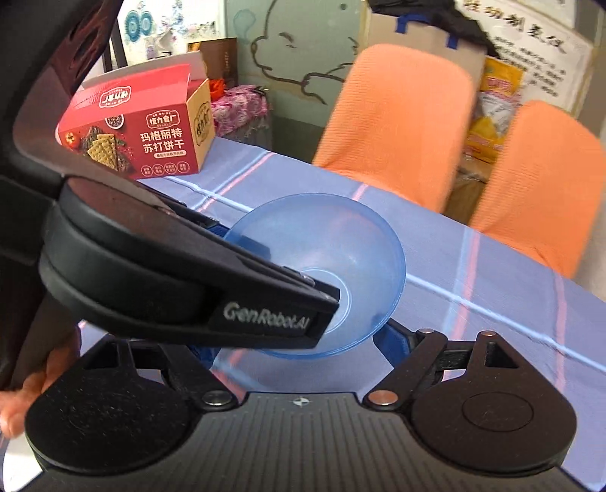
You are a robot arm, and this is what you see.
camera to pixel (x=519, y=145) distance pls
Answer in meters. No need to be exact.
0.52 m

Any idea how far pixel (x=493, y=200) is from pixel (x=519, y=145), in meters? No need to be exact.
0.17 m

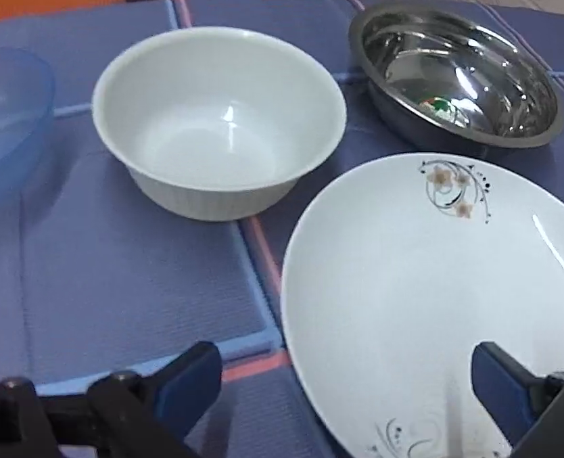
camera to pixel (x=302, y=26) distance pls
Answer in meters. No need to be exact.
0.35 m

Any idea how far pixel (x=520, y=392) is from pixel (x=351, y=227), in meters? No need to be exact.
0.13 m

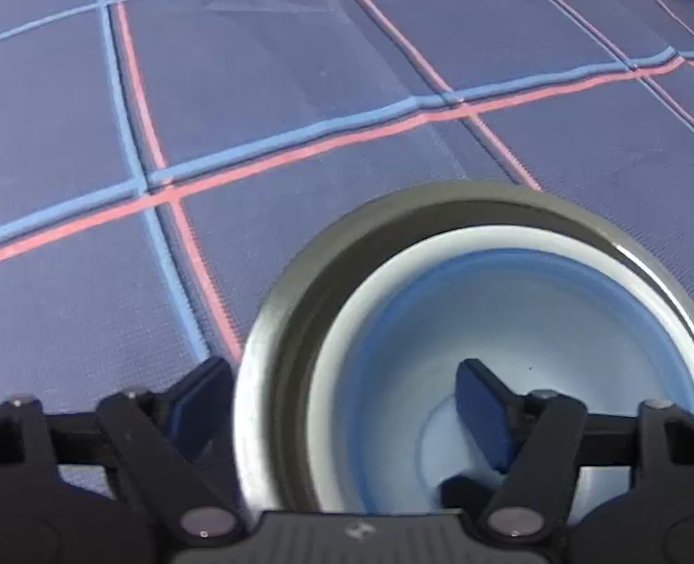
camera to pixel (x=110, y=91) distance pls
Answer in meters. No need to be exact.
0.22 m

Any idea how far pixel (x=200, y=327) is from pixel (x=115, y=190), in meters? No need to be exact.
0.07 m

